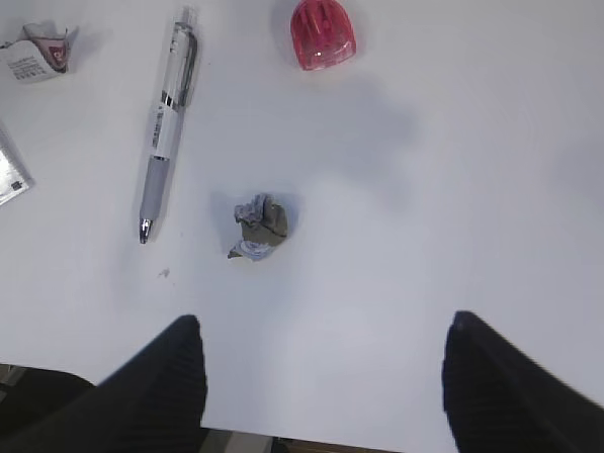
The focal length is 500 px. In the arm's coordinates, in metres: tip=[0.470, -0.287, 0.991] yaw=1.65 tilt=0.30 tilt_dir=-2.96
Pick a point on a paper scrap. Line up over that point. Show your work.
Paper scrap: pixel (261, 227)
Spot straight below the gripper: (324, 221)
Offset right in the picture ≈ -0.037 m
Offset up in the picture ≈ 0.001 m
Picture right, in the arm's axes = (cos(yaw), sin(yaw)) = (cos(1.65), sin(1.65)) = (-0.079, 0.997)
Picture up, in the arm's axes = (-sin(yaw), cos(yaw)) = (-0.997, -0.079)
Move = offset right × picture right + offset up × picture up = -0.037 × (-0.079, 0.997) + 0.001 × (-0.997, -0.079) = (0.002, -0.037) m
Target = tip + move = (0.470, -0.287) + (0.002, -0.037) = (0.472, -0.324) m
Distance to move = √(0.002² + (-0.037)²) = 0.037 m
Lined up already (within 0.02 m)? 0.037 ≥ 0.02, so no
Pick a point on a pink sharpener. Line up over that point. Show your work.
Pink sharpener: pixel (324, 32)
Spot straight below the gripper: (324, 221)
Offset right in the picture ≈ 0.000 m
Offset up in the picture ≈ 0.116 m
Picture right, in the arm's axes = (cos(yaw), sin(yaw)) = (cos(1.65), sin(1.65)) = (-0.079, 0.997)
Picture up, in the arm's axes = (-sin(yaw), cos(yaw)) = (-0.997, -0.079)
Move = offset right × picture right + offset up × picture up = 0.000 × (-0.079, 0.997) + 0.116 × (-0.997, -0.079) = (-0.116, -0.009) m
Target = tip + move = (0.470, -0.287) + (-0.116, -0.009) = (0.354, -0.296) m
Distance to move = √((-0.116)² + (-0.009)²) = 0.116 m
Lined up already (within 0.02 m)? 0.116 ≥ 0.02, so no
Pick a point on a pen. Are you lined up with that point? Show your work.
Pen: pixel (166, 131)
Spot straight below the gripper: (324, 221)
Offset right in the picture ≈ -0.098 m
Offset up in the picture ≈ 0.058 m
Picture right, in the arm's axes = (cos(yaw), sin(yaw)) = (cos(1.65), sin(1.65)) = (-0.079, 0.997)
Picture up, in the arm's axes = (-sin(yaw), cos(yaw)) = (-0.997, -0.079)
Move = offset right × picture right + offset up × picture up = -0.098 × (-0.079, 0.997) + 0.058 × (-0.997, -0.079) = (-0.050, -0.102) m
Target = tip + move = (0.470, -0.287) + (-0.050, -0.102) = (0.420, -0.389) m
Distance to move = √((-0.050)² + (-0.102)²) = 0.114 m
Lined up (within 0.02 m)? 0.114 ≥ 0.02, so no
